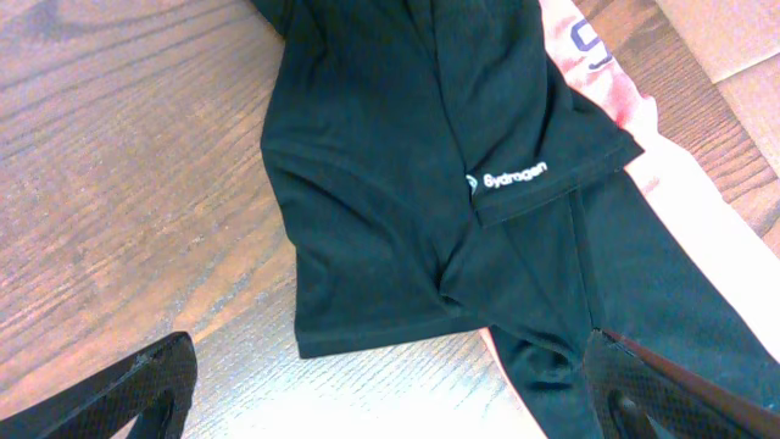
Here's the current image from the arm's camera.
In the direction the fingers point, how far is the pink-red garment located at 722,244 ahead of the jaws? I'd say 8.8 in.
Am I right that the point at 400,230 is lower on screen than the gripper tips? No.
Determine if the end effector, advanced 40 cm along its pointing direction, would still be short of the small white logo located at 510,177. no
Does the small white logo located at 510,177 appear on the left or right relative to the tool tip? I'd say right.
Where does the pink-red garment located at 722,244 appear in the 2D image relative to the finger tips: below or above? The pink-red garment located at 722,244 appears above the finger tips in the 2D image.
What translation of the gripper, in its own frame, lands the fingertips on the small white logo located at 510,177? Measured from the fingertips in the tool frame, the small white logo located at 510,177 lies 3.7 in right, 1.0 in down and 8.6 in forward.
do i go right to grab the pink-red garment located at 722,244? yes
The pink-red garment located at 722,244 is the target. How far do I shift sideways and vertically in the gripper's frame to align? It's 11.2 in right and 3.5 in down in the gripper's frame.
